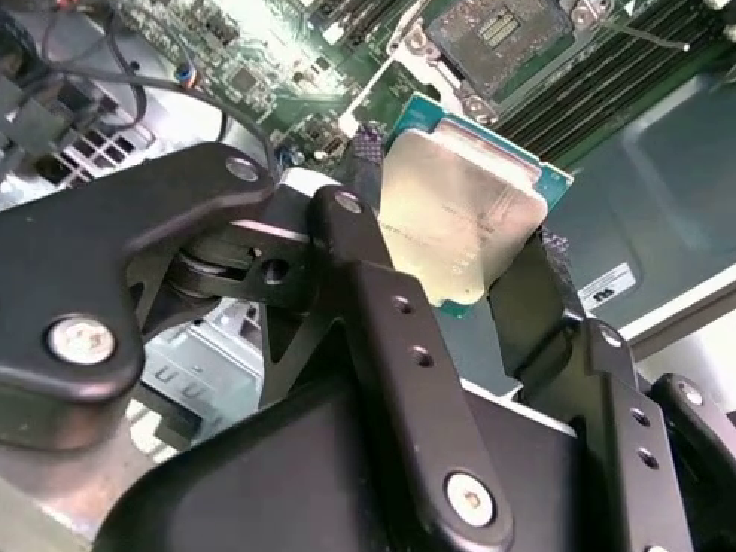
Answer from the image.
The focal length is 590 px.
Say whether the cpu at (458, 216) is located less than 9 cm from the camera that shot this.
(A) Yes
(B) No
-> B
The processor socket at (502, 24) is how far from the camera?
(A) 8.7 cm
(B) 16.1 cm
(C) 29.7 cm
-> C
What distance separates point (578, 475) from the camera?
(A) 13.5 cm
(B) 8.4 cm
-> B
